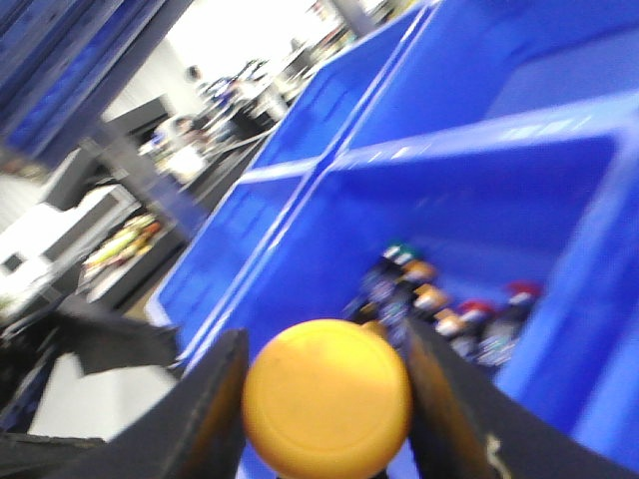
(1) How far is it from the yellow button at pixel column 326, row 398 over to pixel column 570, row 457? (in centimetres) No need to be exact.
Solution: 6 cm.
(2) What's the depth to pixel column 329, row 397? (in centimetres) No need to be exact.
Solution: 11 cm.
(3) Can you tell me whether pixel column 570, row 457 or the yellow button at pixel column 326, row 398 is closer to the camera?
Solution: Pixel column 570, row 457.
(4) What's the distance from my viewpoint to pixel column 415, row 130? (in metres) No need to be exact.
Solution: 0.70 m.
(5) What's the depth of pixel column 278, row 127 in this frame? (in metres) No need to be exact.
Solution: 1.06 m.
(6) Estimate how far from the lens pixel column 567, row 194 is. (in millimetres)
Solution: 377 mm.
